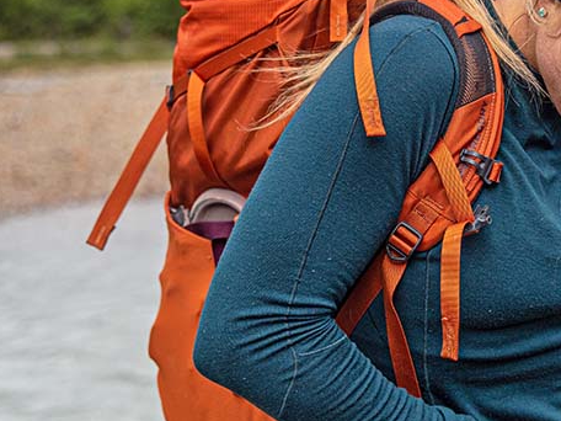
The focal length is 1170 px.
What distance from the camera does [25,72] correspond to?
2099cm

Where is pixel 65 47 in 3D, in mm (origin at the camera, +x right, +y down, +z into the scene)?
(-4175, -3196, 23511)

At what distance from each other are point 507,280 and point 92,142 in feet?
41.8

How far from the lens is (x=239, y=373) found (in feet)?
4.18

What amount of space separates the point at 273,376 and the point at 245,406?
227 mm

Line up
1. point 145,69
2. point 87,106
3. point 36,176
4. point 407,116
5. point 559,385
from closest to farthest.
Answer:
1. point 407,116
2. point 559,385
3. point 36,176
4. point 87,106
5. point 145,69

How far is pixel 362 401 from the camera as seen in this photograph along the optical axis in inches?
50.9

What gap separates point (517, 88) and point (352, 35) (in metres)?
0.20

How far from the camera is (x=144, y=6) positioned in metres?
25.2

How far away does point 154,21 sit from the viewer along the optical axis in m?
25.0

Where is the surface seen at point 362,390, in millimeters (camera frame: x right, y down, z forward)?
(91, 199, 1293)

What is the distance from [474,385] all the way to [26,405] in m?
5.45

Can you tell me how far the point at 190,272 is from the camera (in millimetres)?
1562

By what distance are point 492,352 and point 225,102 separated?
450mm

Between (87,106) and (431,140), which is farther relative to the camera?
(87,106)

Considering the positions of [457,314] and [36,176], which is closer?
[457,314]

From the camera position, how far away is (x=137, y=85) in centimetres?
1802

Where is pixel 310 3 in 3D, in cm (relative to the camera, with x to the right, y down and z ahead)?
(4, -25, 143)

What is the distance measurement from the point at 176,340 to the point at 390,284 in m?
0.38

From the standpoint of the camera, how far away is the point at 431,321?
135 centimetres

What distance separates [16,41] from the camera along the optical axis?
24.6 meters

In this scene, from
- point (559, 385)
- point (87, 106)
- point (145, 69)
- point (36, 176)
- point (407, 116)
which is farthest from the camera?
point (145, 69)

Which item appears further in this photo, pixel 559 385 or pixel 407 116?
pixel 559 385
